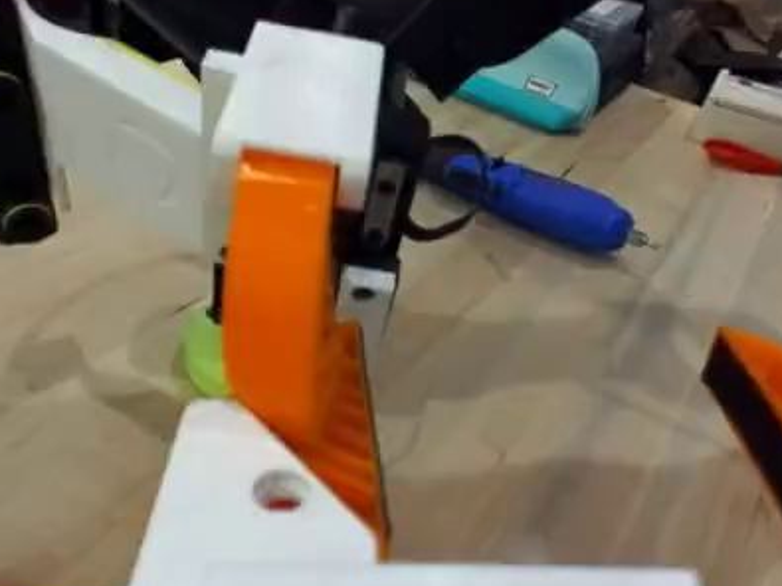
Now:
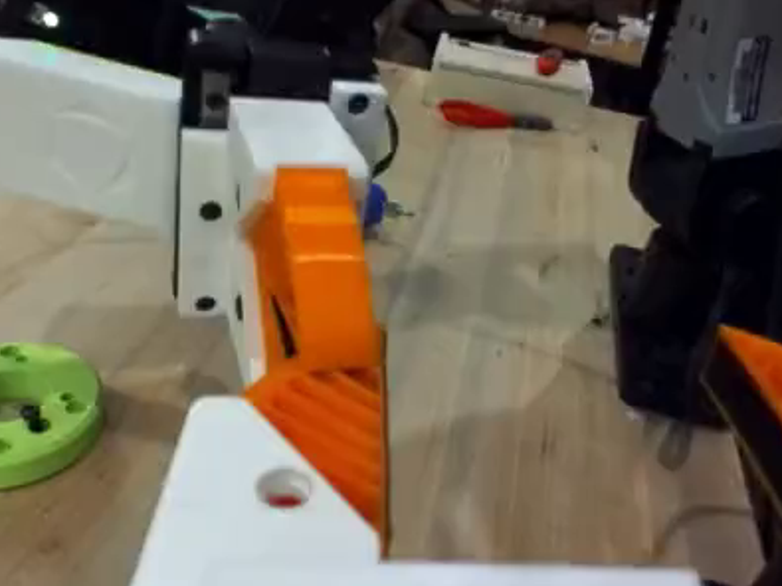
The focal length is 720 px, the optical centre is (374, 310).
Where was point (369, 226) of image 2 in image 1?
[605, 249]
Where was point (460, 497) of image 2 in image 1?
[654, 540]
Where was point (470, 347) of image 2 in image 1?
[694, 389]
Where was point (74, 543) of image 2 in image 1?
hidden
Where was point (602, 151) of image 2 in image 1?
out of view
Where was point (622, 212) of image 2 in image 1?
out of view
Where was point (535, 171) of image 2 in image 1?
out of view
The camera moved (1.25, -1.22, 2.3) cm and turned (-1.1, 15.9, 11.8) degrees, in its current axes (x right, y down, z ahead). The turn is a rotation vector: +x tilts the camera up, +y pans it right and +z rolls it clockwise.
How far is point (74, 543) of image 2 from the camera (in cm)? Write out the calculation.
Same point in image 1: hidden, so can't triangulate
Estimated depth ≈ 31.3 cm
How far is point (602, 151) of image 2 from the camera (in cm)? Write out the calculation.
Same point in image 1: out of view, so can't triangulate
Estimated depth ≈ 81.1 cm
